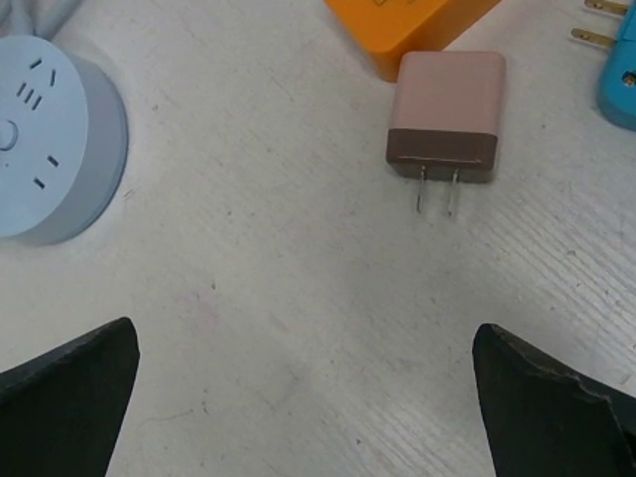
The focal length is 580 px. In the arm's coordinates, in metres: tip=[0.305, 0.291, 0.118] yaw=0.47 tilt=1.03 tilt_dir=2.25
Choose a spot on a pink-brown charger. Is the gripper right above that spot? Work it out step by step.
Pink-brown charger: pixel (446, 117)
Where the gripper would land: (389, 338)
Offset right in the image ~ 0.029 m
Offset up in the image ~ 0.082 m
Image right, in the arm's axes = (cos(yaw), sin(yaw)) = (cos(0.47), sin(0.47)) = (0.892, 0.453)
Image up, in the arm's axes = (-sin(yaw), cos(yaw)) = (-0.453, 0.892)
Move = offset right * image right + offset up * image up = 0.029 * (0.892, 0.453) + 0.082 * (-0.453, 0.892) = (-0.011, 0.086) m
New position = tip + move = (0.305, 0.291) + (-0.011, 0.086) = (0.294, 0.377) m
Length of the move = sqrt((-0.011)**2 + 0.086**2) = 0.087 m
Lined up (within 0.02 m)? 0.087 >= 0.02, so no
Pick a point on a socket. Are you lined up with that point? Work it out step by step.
Socket: pixel (33, 139)
Where the gripper would land: (389, 338)
Offset right in the image ~ -0.165 m
Offset up in the image ~ 0.093 m
Image right, in the arm's axes = (cos(yaw), sin(yaw)) = (cos(0.47), sin(0.47)) = (0.892, 0.453)
Image up, in the arm's axes = (-sin(yaw), cos(yaw)) = (-0.453, 0.892)
Move = offset right * image right + offset up * image up = -0.165 * (0.892, 0.453) + 0.093 * (-0.453, 0.892) = (-0.189, 0.008) m
New position = tip + move = (0.305, 0.291) + (-0.189, 0.008) = (0.116, 0.299) m
Length of the move = sqrt((-0.189)**2 + 0.008**2) = 0.189 m
Lined up (within 0.02 m)? 0.189 >= 0.02, so no
